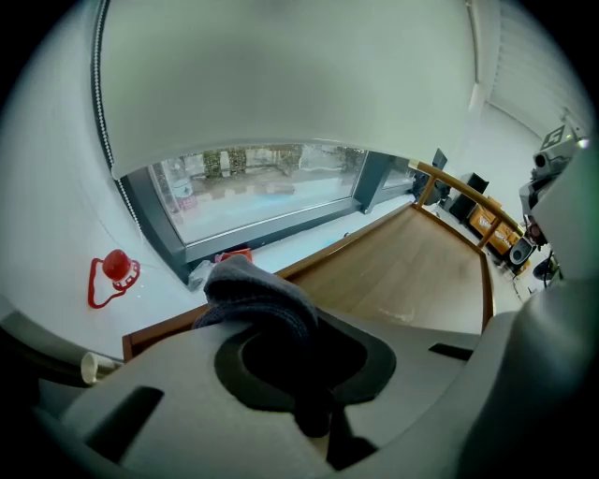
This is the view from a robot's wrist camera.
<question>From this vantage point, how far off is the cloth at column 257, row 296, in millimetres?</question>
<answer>About 79 millimetres</answer>
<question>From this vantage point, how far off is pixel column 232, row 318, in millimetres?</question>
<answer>About 74 millimetres</answer>
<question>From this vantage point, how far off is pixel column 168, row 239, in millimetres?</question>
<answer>About 304 millimetres</answer>
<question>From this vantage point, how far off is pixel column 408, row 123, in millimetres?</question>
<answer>About 392 millimetres</answer>
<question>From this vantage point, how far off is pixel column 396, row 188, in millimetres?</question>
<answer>About 1053 millimetres</answer>
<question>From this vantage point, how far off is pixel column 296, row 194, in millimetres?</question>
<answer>About 636 millimetres</answer>
